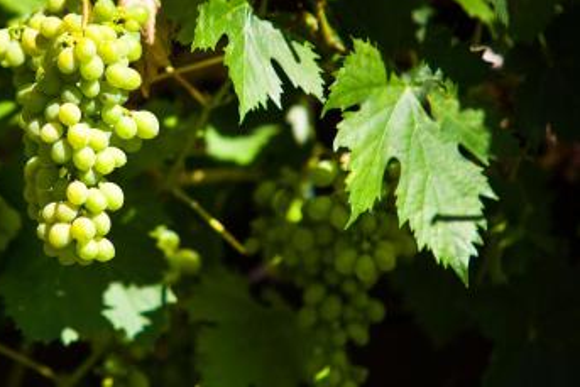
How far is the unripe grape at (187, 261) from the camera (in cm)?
204.3
